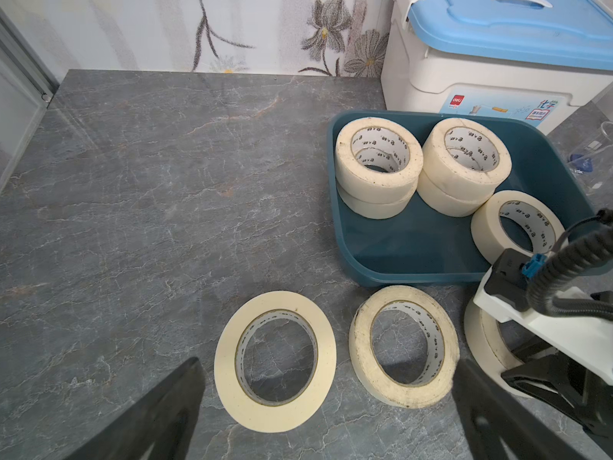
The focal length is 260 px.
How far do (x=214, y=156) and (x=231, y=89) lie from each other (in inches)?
6.35

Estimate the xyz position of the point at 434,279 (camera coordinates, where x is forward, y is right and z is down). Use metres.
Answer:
(0.254, 0.132, 0.048)

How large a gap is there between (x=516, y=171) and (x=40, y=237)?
0.700 meters

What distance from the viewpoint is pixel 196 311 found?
0.997 feet

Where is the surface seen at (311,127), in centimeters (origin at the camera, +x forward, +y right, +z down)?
(45.6, 1.1, -17.0)

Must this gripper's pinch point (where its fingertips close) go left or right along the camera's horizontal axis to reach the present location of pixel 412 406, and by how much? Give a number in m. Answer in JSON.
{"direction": "right", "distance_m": 0.093}

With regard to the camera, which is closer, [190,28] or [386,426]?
[386,426]

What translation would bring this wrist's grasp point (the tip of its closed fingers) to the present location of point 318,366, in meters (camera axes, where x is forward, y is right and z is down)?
(0.153, 0.006, 0.074)

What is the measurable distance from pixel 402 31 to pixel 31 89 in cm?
61.7

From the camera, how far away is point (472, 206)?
344 mm

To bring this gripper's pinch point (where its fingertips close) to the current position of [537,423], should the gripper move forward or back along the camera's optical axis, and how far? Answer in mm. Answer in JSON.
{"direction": "back", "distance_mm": 37}

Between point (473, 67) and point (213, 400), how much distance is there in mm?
477

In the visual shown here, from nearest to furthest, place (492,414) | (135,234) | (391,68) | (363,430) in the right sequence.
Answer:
(492,414) → (363,430) → (135,234) → (391,68)

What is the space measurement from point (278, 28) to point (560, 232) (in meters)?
0.544

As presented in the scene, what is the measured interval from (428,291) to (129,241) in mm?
387

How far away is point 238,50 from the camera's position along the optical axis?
48.7 centimetres

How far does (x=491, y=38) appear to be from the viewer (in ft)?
0.944

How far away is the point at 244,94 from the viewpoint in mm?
486

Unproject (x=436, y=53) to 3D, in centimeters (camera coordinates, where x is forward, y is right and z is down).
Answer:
(30.9, 16.5, -20.9)

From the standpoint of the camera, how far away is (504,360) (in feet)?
0.829

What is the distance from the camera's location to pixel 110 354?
0.281 metres

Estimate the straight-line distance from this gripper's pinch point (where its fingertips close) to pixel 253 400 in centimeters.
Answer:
17.7

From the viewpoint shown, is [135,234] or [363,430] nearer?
[363,430]

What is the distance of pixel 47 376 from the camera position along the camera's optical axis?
27.1 centimetres

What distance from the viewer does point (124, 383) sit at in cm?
27.0

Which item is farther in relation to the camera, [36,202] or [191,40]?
[191,40]

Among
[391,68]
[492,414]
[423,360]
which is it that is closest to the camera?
[492,414]
